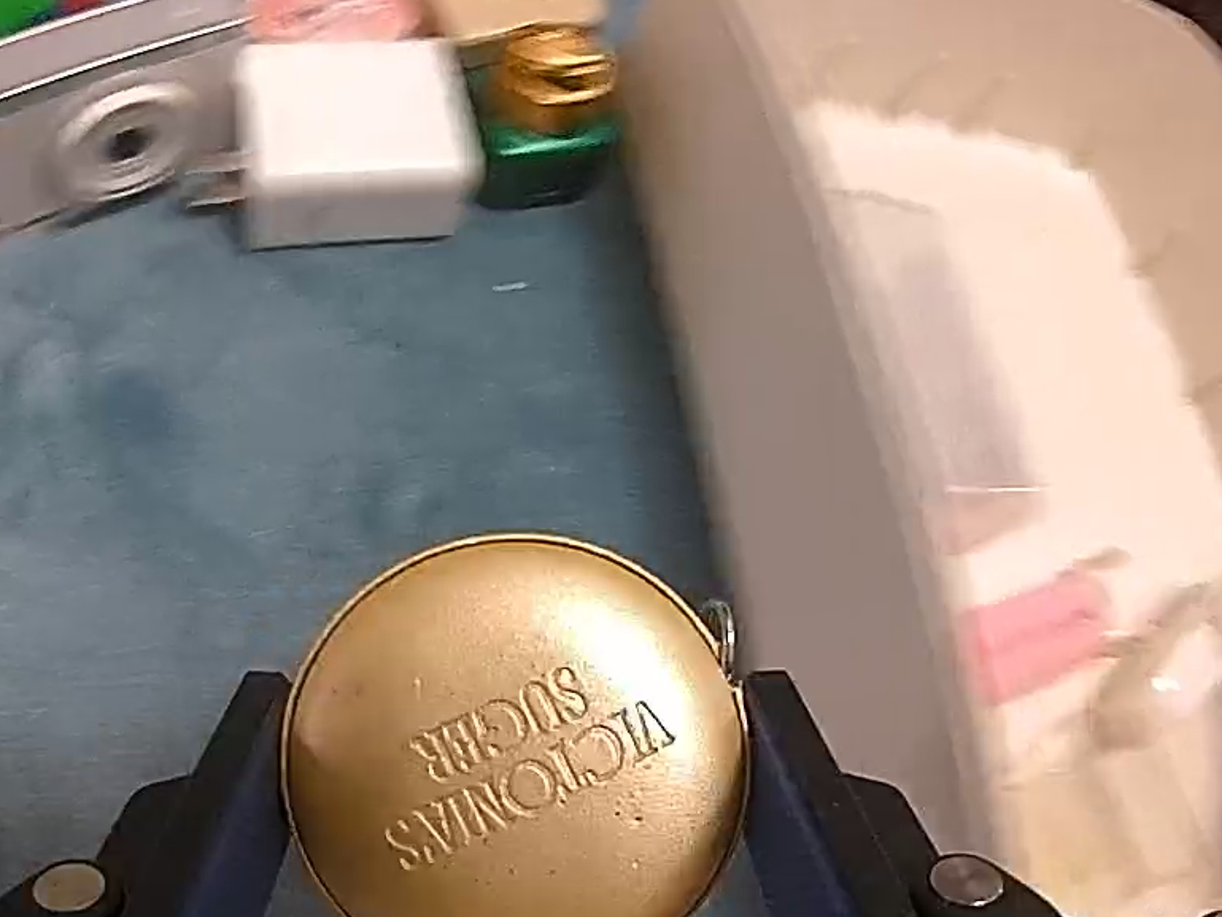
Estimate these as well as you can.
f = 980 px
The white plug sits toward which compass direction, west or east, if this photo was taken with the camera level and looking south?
east

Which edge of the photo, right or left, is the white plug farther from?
right

